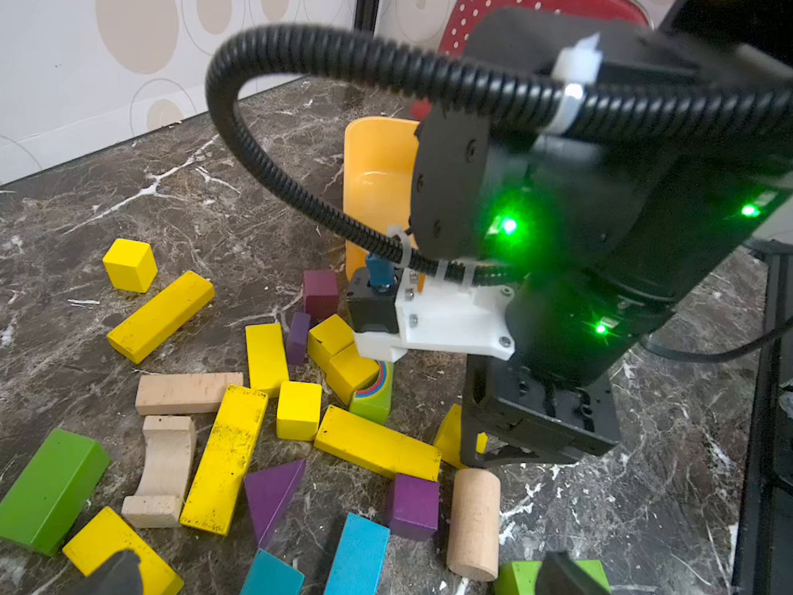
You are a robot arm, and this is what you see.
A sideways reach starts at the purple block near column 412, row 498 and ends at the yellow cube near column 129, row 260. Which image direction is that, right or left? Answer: Left
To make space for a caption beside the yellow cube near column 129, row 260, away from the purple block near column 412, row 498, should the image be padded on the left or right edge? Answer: Left
